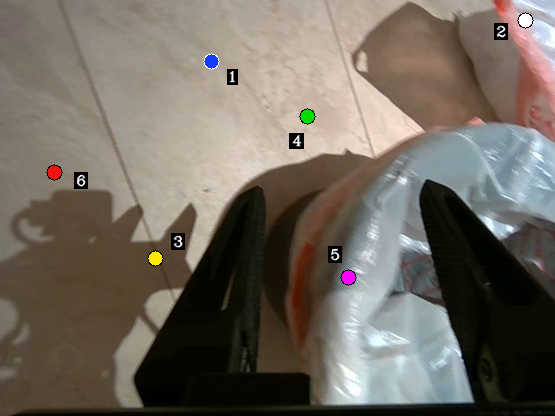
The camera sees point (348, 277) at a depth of 19.3 cm.
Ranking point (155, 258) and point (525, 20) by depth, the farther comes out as point (155, 258).
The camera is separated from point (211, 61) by 44.8 cm.
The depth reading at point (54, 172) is 40.2 cm.
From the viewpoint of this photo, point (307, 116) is 47.9 cm away.
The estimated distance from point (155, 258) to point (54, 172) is 13.3 cm.
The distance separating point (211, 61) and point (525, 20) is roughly 32.2 cm.
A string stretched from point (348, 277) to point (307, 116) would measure 32.4 cm.
